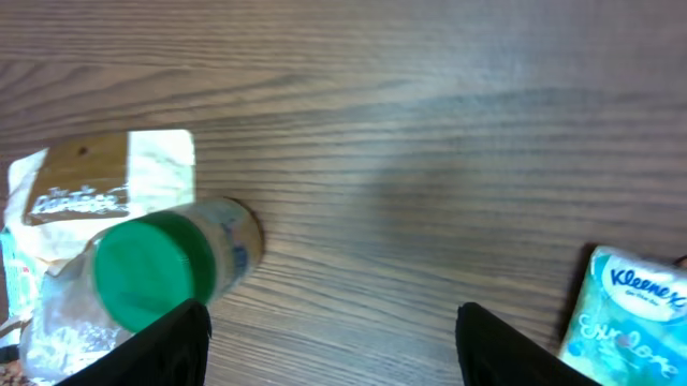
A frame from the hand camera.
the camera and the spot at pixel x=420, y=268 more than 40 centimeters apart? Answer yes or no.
no
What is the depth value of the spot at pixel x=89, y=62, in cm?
approximately 27.8 centimeters
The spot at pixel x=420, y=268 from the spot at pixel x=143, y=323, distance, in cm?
approximately 16.8 centimeters
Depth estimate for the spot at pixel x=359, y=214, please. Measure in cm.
approximately 23.7 centimeters
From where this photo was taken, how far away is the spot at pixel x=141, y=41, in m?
approximately 0.263 meters
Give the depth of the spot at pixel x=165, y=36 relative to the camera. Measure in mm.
approximately 257 millimeters
